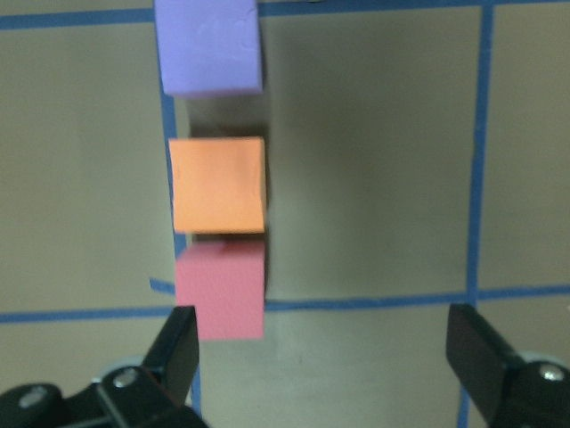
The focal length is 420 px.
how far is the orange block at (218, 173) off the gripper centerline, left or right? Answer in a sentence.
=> I'd say 6.3 centimetres to the left.
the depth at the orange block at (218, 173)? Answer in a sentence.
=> It's 27.4 centimetres away.
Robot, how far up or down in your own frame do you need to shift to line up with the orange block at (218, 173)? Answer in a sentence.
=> I'd say 3.9 centimetres up.
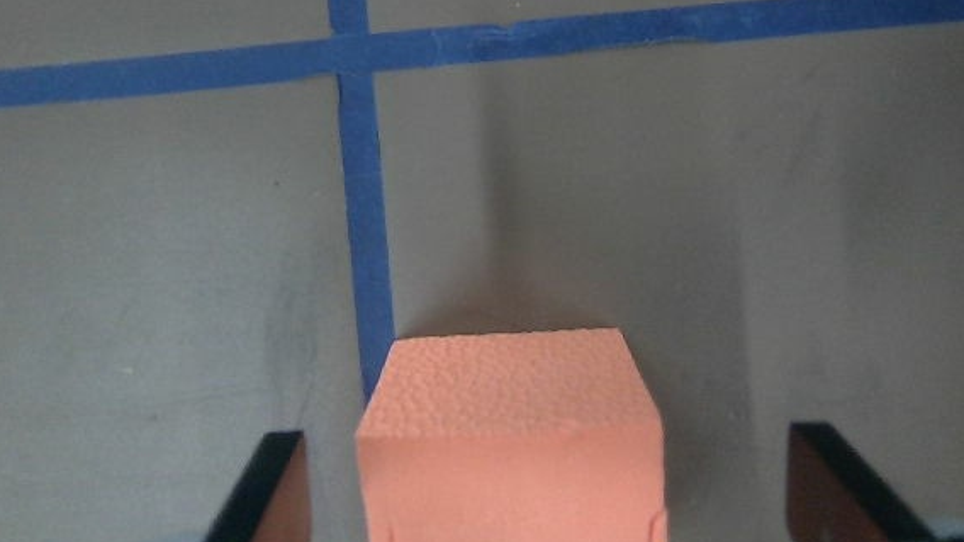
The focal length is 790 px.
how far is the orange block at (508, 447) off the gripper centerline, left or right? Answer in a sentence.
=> I'd say 0.7 centimetres to the left.
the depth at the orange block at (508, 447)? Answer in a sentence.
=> It's 15.5 centimetres away.
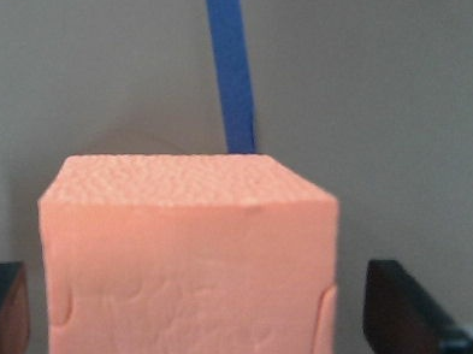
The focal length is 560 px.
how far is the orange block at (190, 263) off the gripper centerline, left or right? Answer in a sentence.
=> I'd say 0.3 centimetres to the left.
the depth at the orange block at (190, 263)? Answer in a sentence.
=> It's 11.0 centimetres away.
